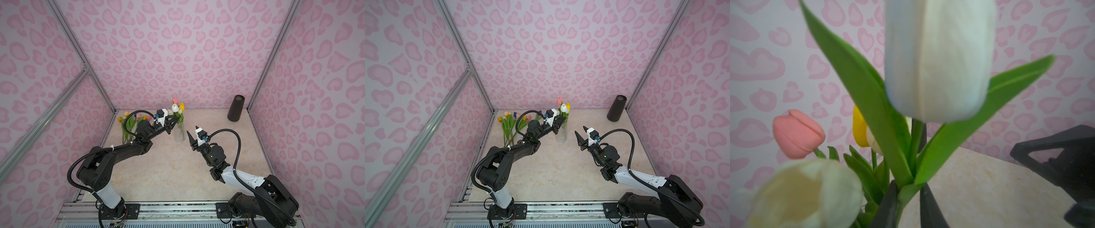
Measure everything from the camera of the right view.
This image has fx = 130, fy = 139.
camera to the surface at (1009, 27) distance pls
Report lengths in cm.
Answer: roughly 48.9 cm
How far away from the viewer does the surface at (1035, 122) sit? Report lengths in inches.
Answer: roughly 20.4 in
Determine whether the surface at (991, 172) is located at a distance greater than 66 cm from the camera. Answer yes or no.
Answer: no
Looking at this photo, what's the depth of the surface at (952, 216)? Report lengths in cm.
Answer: roughly 34.5 cm
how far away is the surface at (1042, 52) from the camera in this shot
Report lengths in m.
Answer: roughly 0.457 m
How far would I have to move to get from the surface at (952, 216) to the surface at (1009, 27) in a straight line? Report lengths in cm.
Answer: roughly 64.6 cm
